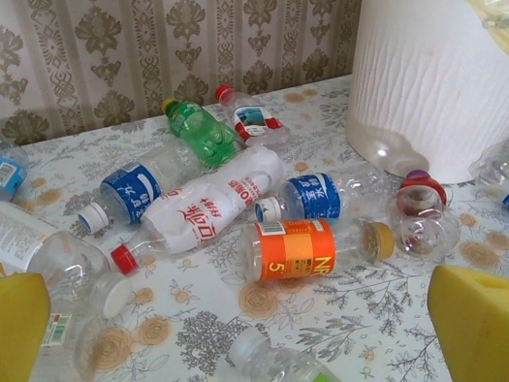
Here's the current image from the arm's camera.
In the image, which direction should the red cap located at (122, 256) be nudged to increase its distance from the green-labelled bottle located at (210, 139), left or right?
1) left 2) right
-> 1) left
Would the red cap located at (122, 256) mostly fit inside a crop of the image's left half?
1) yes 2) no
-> 1) yes
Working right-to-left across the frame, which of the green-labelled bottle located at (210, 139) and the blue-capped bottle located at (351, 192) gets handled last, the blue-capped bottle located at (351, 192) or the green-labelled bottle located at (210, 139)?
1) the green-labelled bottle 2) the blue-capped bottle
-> 1) the green-labelled bottle
